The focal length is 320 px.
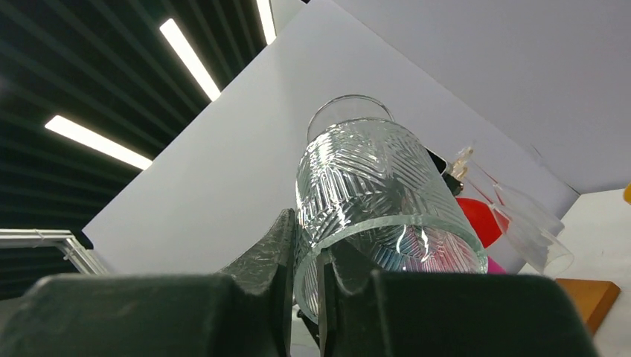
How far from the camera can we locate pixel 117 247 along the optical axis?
87.7 centimetres

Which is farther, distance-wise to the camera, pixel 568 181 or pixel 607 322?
pixel 568 181

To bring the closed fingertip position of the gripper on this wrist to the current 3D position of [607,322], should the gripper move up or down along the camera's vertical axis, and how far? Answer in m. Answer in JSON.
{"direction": "down", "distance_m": 0.213}

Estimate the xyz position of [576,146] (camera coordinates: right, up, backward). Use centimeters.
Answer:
(61.2, 7.3, -74.2)

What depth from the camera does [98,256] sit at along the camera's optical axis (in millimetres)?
877

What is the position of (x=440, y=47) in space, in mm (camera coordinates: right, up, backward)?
(323, 331, -810)

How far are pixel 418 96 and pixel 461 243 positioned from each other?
2.848ft

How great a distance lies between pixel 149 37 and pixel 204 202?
1.804 metres

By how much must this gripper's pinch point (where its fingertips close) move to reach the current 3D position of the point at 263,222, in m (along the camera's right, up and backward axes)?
(-0.132, -0.100, -0.724)

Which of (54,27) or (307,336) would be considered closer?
(307,336)

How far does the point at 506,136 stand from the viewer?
0.892 metres

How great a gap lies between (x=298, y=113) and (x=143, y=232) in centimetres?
54.0

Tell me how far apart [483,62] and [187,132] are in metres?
0.791

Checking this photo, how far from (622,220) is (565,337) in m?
0.879

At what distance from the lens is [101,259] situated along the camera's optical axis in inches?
34.41

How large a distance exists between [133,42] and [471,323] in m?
2.528

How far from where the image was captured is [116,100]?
7.461 feet

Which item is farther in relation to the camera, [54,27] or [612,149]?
[54,27]

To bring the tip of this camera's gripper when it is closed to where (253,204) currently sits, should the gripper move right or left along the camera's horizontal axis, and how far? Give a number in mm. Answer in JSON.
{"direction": "left", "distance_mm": 160}

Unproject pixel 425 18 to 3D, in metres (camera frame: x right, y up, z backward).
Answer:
(0.270, 0.385, -0.772)

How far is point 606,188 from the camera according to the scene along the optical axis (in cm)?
77.5

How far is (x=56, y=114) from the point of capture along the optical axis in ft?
6.486

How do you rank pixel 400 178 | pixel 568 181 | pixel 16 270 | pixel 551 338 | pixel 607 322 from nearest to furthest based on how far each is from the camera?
pixel 551 338, pixel 400 178, pixel 607 322, pixel 568 181, pixel 16 270

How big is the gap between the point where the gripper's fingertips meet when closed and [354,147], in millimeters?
40

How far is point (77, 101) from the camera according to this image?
6.710 feet

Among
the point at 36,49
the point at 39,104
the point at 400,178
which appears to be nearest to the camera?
the point at 400,178

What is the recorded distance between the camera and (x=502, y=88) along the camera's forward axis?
0.767 m
